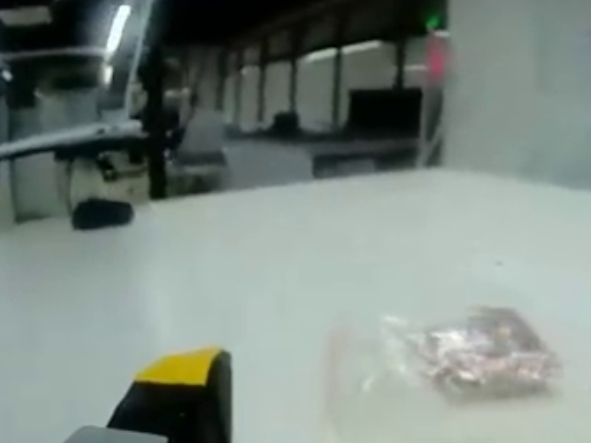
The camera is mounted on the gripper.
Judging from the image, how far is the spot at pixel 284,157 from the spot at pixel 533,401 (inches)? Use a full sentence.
The straight-line distance between the spot at pixel 284,157 and the spot at pixel 533,401 is 87.3 inches.
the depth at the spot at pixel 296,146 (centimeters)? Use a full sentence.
Looking through the camera, the spot at pixel 296,146 is about 220.8 centimeters away.
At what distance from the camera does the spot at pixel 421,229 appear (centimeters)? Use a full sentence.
The spot at pixel 421,229 is at a depth of 46.0 centimeters.
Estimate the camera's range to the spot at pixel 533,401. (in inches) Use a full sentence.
From where the picture was taken, the spot at pixel 533,401 is about 5.9 inches away.
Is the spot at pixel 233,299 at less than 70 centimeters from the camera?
yes
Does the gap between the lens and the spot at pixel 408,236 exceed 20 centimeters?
yes
